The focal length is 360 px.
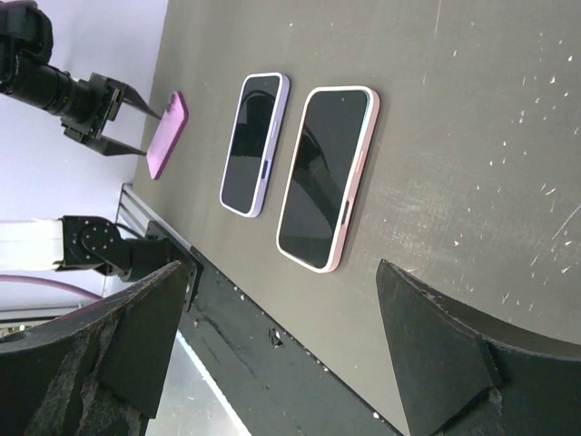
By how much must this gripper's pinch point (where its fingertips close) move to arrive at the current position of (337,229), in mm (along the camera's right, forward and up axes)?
(41, 131, 14)

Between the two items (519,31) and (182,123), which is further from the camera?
(182,123)

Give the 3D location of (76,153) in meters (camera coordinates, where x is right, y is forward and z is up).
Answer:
(-0.414, 0.683, 0.132)

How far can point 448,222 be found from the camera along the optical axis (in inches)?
8.91

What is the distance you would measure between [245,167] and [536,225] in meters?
0.274

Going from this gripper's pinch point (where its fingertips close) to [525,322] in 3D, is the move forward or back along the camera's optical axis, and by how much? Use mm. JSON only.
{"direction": "forward", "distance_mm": 41}

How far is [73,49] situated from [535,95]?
70.9 centimetres

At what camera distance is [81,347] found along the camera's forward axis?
2.90 inches

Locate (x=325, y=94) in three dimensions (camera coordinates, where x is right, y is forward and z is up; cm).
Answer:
(3.0, 30.2, 10.8)

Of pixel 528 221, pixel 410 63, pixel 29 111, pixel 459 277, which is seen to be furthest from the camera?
pixel 29 111

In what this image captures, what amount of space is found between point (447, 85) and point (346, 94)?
7.8 centimetres

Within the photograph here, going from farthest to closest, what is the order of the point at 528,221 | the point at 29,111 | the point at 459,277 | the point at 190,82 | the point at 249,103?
the point at 29,111 > the point at 190,82 > the point at 249,103 > the point at 459,277 > the point at 528,221

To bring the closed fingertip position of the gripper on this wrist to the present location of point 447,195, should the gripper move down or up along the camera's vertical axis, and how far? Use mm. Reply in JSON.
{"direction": "up", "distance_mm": 36}

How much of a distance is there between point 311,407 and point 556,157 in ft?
0.825

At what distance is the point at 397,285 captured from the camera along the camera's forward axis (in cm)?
12.1

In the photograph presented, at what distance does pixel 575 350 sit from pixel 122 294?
0.366ft

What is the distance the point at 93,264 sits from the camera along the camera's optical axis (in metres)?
0.439

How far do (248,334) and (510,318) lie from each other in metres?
0.253

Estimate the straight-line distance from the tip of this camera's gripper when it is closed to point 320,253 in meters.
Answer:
0.146

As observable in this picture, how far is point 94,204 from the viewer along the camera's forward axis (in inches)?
28.92

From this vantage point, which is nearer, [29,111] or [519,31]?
[519,31]

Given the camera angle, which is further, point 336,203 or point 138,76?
point 138,76

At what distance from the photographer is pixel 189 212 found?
20.06 inches

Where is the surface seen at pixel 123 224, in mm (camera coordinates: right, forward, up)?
(-340, 724, -8)

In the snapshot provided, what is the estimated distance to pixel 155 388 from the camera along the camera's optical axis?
0.115 meters

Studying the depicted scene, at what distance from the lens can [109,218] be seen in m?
0.762

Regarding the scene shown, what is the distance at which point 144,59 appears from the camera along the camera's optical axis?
0.680 meters
